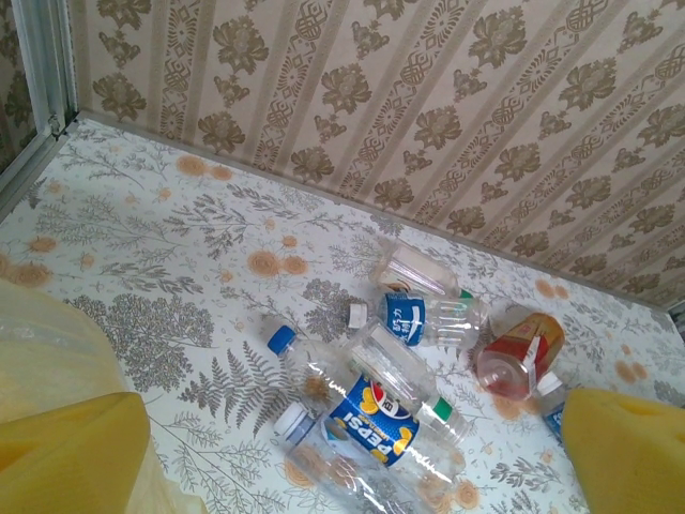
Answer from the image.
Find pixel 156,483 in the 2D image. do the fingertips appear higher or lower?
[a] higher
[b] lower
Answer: a
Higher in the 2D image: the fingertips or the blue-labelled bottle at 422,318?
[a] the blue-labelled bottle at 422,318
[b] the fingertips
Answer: a
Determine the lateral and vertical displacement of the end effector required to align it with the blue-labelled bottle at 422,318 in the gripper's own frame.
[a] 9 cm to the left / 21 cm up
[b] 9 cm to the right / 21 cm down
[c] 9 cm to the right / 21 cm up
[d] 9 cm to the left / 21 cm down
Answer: b
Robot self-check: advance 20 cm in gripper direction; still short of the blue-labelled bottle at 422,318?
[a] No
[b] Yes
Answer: b
